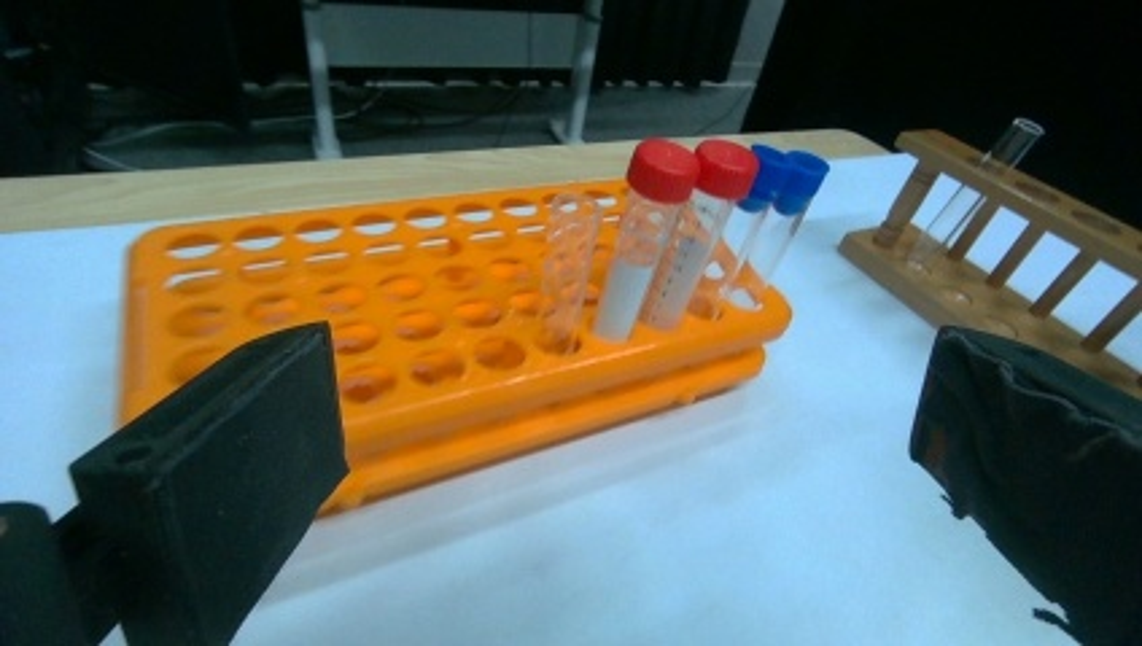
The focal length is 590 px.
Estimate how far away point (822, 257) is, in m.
0.39
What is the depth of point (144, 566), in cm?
5.4
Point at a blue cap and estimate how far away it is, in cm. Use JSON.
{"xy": [806, 165], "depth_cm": 20.8}
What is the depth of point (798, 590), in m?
0.21
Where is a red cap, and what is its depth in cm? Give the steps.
Position in the image: (663, 165)
Opposite edges: (631, 160), (692, 180)
Apparent size = √((692 − 631)² + (180 − 160)²) = 64 px
Real size ≈ 1.9 cm
Depth = focal length × real size ÷ apparent size = 590 × 1.9 ÷ 64 = 17.5 cm
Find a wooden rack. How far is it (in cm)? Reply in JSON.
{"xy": [957, 294], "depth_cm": 35.0}
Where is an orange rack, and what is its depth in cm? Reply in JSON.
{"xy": [413, 270], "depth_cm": 23.1}
